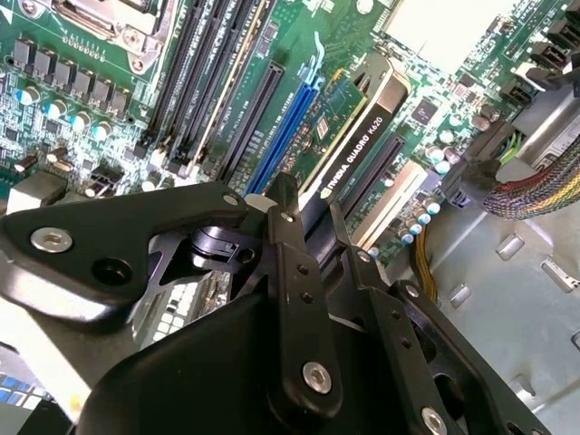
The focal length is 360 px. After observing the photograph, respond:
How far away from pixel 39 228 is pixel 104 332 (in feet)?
0.077

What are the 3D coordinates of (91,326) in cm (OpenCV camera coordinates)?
(-3.5, 2.0, 6.3)

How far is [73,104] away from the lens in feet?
0.670

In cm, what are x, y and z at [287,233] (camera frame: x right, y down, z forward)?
(0.0, 0.5, 11.0)

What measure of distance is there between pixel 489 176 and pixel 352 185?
82 millimetres

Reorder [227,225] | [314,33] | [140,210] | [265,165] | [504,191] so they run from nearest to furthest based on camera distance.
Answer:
[140,210] < [227,225] < [504,191] < [314,33] < [265,165]

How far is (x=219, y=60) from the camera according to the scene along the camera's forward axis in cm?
19.1

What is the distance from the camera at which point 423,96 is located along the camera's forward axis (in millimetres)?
203

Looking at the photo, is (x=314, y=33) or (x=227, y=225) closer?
(x=227, y=225)

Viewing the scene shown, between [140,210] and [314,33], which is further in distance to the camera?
[314,33]

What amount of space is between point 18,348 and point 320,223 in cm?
10.8

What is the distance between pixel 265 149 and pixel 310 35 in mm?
67

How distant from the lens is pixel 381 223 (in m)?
0.231

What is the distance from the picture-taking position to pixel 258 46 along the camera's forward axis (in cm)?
18.9

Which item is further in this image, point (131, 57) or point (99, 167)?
point (99, 167)

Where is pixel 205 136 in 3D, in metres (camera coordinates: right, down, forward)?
(-0.046, -0.044, 0.195)

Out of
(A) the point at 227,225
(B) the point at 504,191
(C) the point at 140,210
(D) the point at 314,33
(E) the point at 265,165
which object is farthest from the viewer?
(E) the point at 265,165

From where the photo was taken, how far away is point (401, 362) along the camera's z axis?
2.99 inches

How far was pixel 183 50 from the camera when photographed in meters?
0.189

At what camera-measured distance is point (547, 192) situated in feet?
0.474

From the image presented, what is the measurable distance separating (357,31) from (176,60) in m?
0.097

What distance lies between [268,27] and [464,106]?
0.390 ft

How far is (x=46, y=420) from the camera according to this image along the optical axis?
5.42 inches
